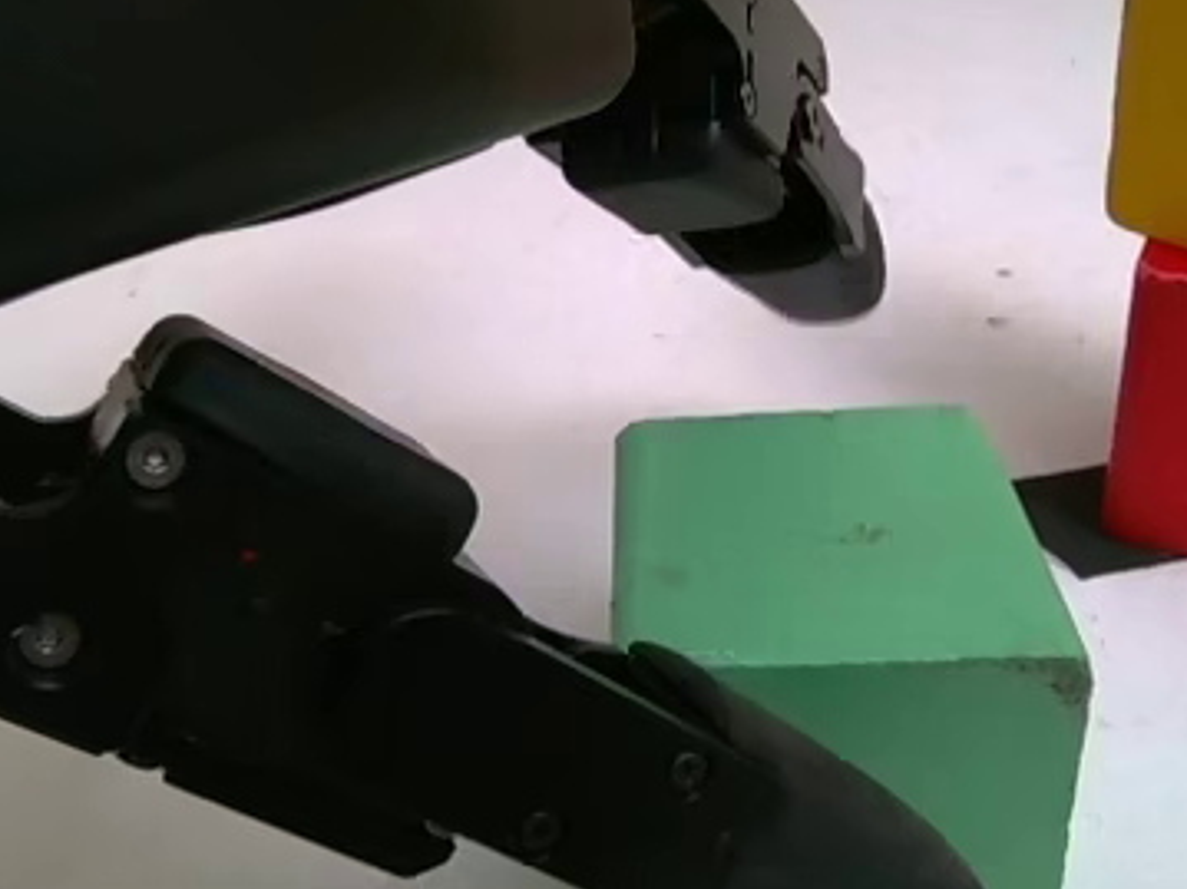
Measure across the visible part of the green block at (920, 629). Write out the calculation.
True size ≈ 5.8 cm
Edges: (665, 424), (1080, 758)
Size in the image = sqrt((1080 - 665)^2 + (758 - 424)^2) = 533 px
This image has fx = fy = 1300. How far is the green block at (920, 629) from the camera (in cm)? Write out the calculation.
Distance from the camera = focal length * true size / size in the image = 1300 * 5.8 / 533 = 14.1 cm
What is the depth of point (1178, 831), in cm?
15.9
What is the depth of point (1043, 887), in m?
0.139
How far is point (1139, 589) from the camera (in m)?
0.195
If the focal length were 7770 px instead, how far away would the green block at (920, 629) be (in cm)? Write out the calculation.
Distance from the camera = focal length * true size / size in the image = 7770 * 5.8 / 533 = 84.6 cm
